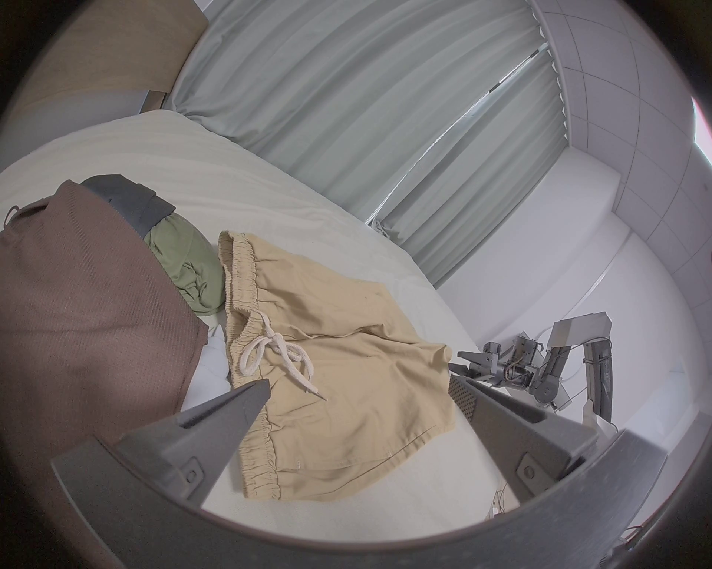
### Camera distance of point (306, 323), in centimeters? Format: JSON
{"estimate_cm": 23.5}

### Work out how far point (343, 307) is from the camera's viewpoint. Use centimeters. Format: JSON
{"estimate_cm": 28.6}

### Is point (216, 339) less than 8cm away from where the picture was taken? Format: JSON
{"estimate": false}

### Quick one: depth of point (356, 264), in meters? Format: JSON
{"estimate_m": 0.602}

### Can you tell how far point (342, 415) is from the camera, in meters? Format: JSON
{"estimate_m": 0.207}

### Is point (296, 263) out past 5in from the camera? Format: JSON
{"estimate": true}

